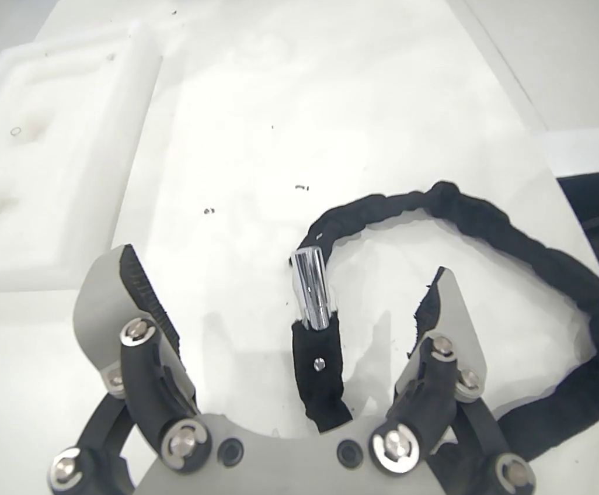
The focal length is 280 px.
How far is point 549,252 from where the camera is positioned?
180mm

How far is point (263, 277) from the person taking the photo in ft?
0.694

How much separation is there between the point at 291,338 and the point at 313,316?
3.5cm

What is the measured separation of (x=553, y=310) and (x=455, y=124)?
175mm

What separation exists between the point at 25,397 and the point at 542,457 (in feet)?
1.135

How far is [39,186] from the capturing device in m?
0.222

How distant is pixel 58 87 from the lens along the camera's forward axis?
28.0 cm

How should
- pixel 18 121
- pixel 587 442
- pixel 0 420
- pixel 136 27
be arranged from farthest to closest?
pixel 136 27 > pixel 18 121 > pixel 0 420 > pixel 587 442

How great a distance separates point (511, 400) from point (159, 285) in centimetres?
25.5

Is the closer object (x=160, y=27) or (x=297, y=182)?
(x=297, y=182)

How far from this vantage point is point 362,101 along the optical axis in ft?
0.916

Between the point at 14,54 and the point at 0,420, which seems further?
the point at 14,54

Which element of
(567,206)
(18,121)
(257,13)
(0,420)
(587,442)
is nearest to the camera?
(587,442)

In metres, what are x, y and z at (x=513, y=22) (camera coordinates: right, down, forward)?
(1.002, -1.053, 1.252)

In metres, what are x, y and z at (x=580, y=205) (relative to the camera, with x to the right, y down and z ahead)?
(0.558, -0.084, 0.535)

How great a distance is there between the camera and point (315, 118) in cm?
27.4

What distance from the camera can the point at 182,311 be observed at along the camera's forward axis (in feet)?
0.670

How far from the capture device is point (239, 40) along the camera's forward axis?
338 mm

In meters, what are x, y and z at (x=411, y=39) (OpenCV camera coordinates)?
(0.127, -0.235, 0.314)

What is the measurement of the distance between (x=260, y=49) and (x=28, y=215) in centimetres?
29.2

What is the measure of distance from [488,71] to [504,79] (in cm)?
114.8

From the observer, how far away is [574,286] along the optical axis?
0.569ft

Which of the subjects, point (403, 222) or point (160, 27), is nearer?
point (403, 222)
